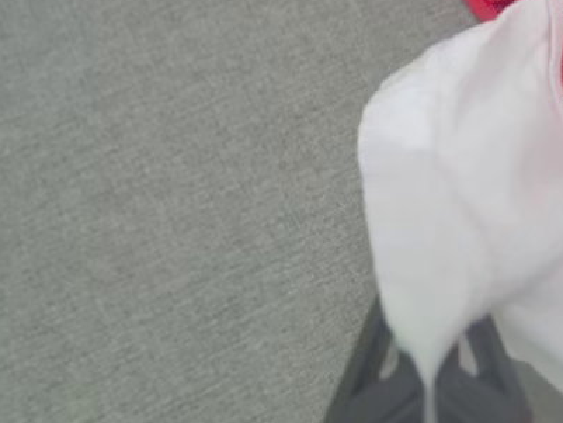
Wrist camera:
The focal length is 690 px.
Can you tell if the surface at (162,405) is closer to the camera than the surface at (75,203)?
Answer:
yes
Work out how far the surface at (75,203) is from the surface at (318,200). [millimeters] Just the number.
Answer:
71
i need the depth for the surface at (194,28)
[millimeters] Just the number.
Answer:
238
